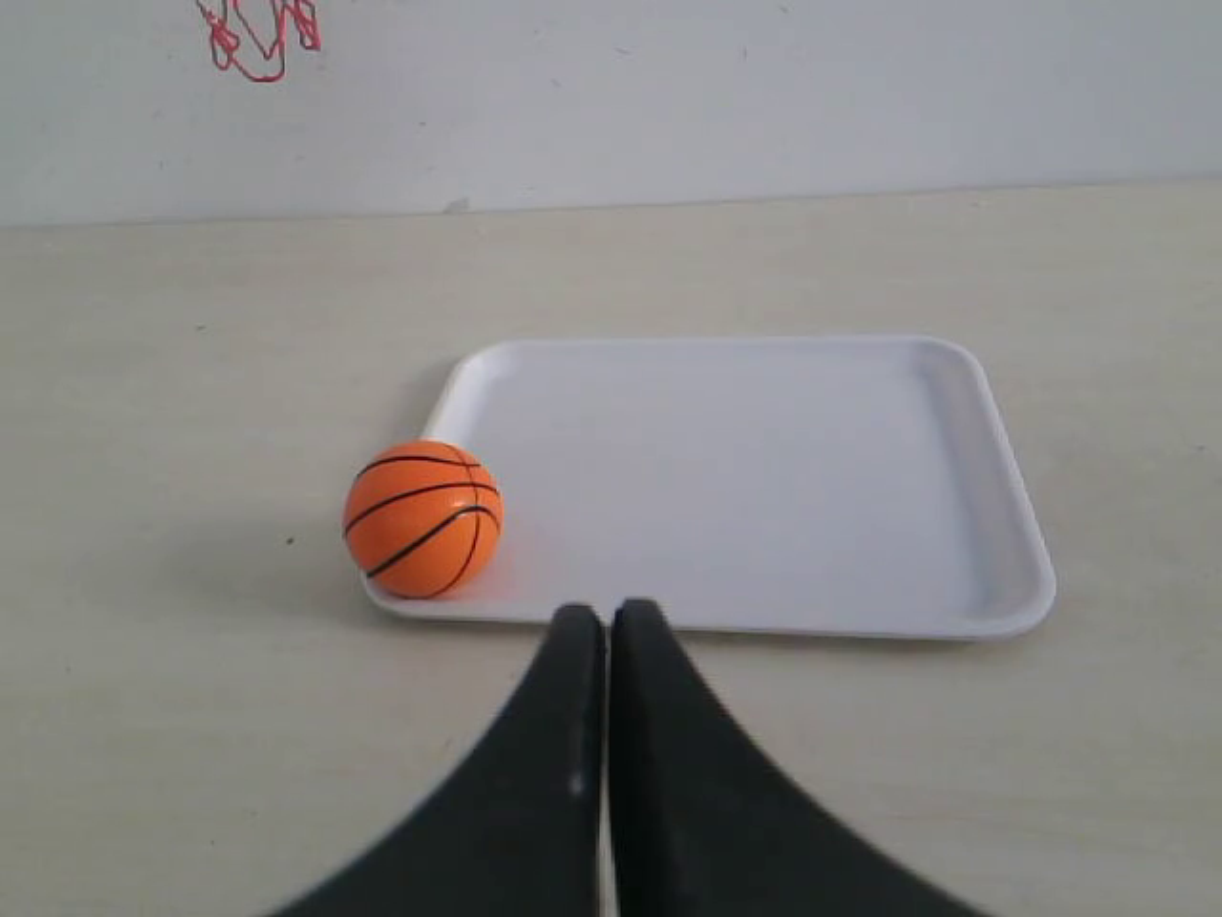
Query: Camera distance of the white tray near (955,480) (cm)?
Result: The white tray near (955,480) lies at roughly 39.2 cm from the camera.
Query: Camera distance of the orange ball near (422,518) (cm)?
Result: The orange ball near (422,518) lies at roughly 33.8 cm from the camera.
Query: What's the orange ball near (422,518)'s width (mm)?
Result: The orange ball near (422,518) measures 58 mm across.
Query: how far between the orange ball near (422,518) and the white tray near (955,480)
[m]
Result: The distance of the orange ball near (422,518) from the white tray near (955,480) is about 0.218 m.
